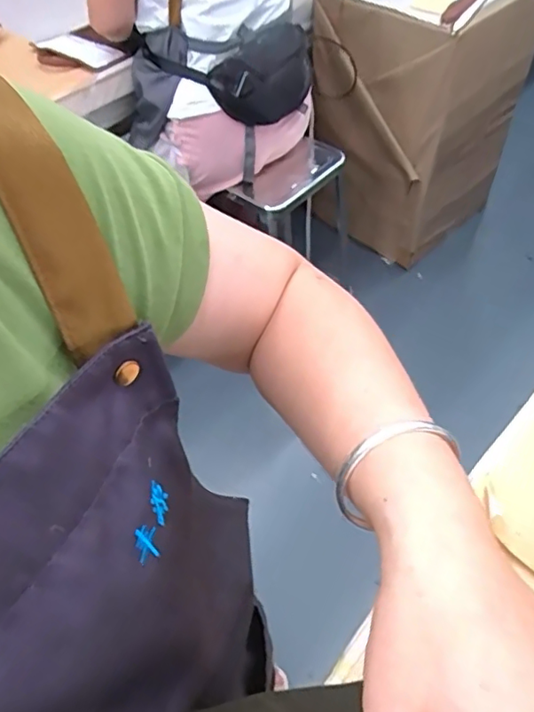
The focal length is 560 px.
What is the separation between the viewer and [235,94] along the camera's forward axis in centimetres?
108.9

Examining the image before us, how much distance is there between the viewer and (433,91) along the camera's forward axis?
4.527 ft

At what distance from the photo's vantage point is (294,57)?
3.631 feet

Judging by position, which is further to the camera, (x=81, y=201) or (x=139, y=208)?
(x=139, y=208)

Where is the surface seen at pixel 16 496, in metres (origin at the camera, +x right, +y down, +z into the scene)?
(-0.084, 0.047, 0.189)

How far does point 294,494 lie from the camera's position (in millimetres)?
1430

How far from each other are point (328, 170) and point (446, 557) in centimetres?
126.4

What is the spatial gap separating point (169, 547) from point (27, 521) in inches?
3.36

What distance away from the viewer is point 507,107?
5.199ft

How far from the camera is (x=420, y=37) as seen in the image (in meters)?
1.28

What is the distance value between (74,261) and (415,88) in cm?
140.6

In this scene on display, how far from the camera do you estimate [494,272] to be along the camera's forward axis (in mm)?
1880

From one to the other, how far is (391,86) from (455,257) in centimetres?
67.9

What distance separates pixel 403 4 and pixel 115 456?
151.7 cm

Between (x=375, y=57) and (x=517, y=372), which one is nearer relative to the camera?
(x=375, y=57)

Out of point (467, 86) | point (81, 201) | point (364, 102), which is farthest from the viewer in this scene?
point (364, 102)

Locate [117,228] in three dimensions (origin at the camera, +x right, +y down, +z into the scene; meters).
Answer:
(-0.064, -0.055, 0.242)

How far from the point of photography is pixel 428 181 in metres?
1.62

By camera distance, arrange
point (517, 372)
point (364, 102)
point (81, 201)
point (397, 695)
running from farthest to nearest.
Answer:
1. point (517, 372)
2. point (364, 102)
3. point (81, 201)
4. point (397, 695)

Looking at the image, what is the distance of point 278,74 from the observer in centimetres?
110.6

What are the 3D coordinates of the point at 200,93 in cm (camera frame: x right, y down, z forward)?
(-13.1, -52.0, 111.6)

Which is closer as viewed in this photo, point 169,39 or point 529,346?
point 169,39

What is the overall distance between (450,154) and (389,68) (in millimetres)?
304
